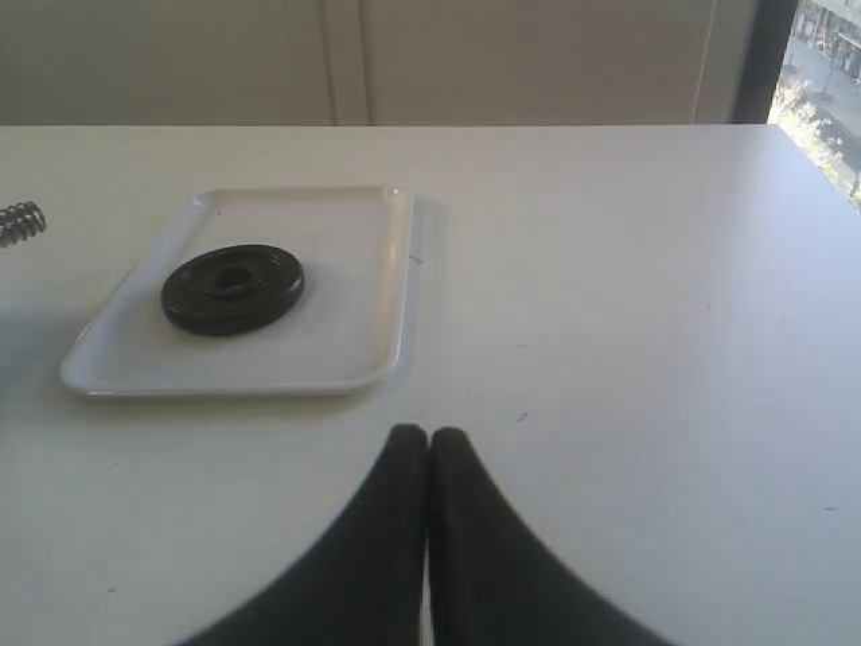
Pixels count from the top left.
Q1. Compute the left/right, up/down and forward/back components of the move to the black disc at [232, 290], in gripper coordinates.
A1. Measured from the fingertips in the gripper frame, the black disc at [232, 290] lies 12.1 cm to the left, 7.3 cm down and 29.4 cm forward.

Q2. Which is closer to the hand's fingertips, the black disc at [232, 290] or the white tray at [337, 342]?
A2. Closest is the white tray.

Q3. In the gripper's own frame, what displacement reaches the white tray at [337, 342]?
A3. Move 5.2 cm to the left, 9.4 cm down and 26.1 cm forward.

